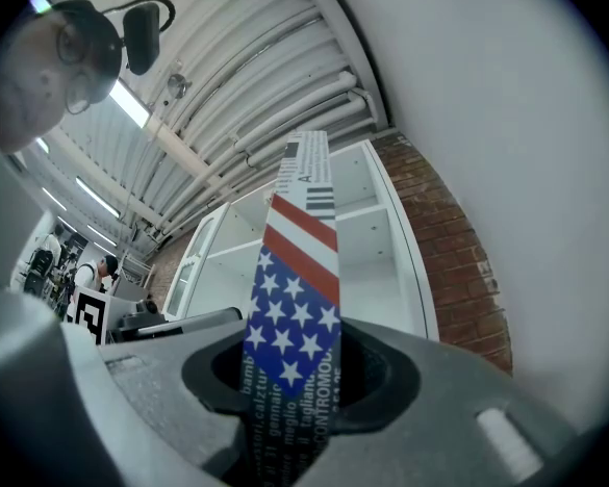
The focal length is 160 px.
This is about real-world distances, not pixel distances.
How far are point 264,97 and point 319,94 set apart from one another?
650mm

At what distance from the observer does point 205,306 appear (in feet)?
1.838

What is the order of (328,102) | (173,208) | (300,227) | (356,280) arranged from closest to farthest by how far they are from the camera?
(300,227) → (356,280) → (328,102) → (173,208)

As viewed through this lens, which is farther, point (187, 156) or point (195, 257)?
point (187, 156)

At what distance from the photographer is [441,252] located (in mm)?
452

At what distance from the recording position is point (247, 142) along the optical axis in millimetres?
1048

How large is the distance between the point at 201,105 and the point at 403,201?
1947mm

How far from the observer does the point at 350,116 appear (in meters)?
0.849

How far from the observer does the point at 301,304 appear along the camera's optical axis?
0.077 meters

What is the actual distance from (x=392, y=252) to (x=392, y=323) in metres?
0.198

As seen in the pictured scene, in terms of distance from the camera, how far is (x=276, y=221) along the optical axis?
9.7cm

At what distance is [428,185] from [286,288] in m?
0.842

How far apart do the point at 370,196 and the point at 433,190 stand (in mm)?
307

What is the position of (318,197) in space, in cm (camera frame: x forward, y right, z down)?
(10.0, 0.9, -3.0)

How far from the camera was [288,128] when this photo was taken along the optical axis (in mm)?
1224

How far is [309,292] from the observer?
0.079 meters

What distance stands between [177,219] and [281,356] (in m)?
2.760

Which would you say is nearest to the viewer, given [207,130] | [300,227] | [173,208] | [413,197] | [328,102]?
[300,227]

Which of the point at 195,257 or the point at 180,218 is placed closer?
the point at 195,257

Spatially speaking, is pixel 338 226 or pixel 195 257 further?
pixel 195 257

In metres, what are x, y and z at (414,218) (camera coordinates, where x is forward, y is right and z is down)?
(0.570, 0.457, -0.102)

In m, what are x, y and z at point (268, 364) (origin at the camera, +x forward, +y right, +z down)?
(0.064, -0.017, 0.058)

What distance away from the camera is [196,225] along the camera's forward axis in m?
2.143
